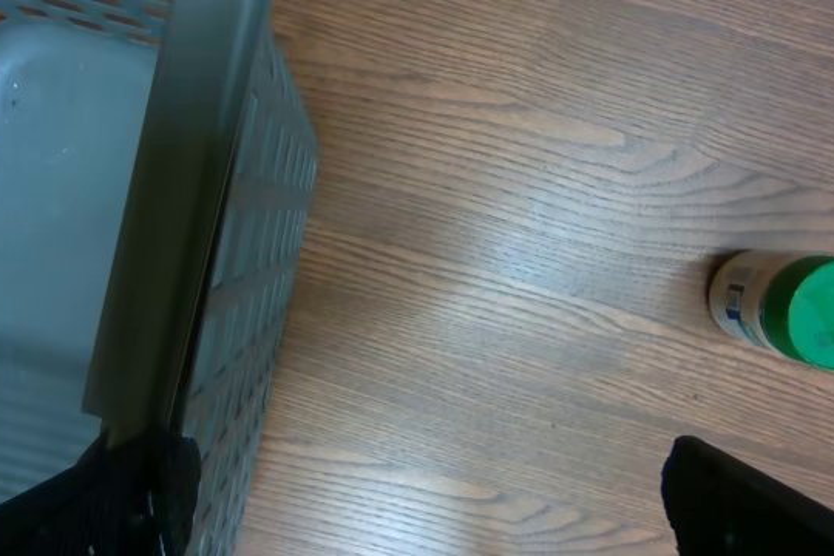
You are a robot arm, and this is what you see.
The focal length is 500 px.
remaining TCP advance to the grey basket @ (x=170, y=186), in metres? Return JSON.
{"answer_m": 0.027}
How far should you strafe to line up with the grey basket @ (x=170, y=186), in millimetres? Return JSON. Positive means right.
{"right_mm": -50}
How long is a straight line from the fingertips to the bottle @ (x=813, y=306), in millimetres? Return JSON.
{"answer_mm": 294}
